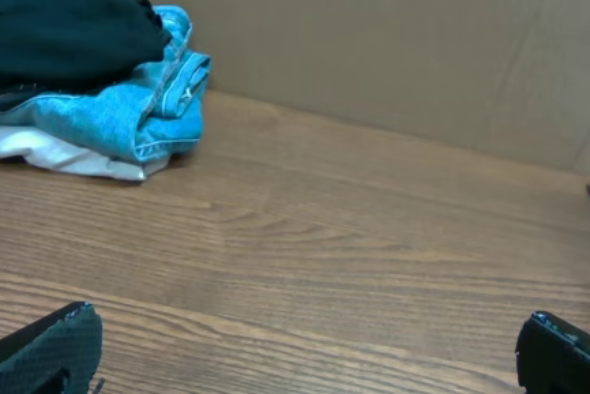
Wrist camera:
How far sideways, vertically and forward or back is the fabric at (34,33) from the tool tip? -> 9 in left, 1 in up and 11 in forward
